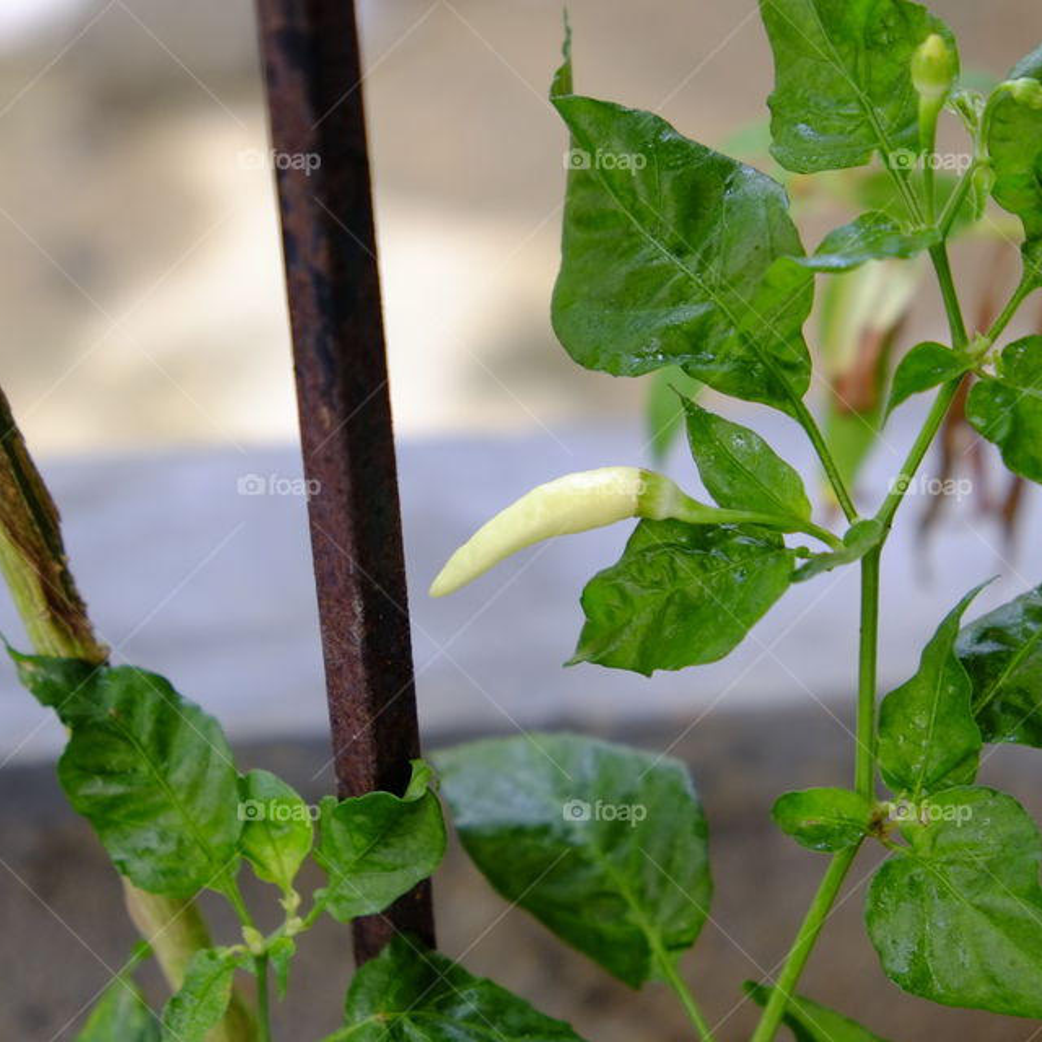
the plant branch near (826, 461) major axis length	2.0 cm
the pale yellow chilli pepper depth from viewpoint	33.5 cm
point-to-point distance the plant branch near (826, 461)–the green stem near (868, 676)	3.6 cm
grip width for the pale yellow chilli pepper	0.9 cm
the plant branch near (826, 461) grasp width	0.2 cm
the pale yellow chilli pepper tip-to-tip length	4.6 cm
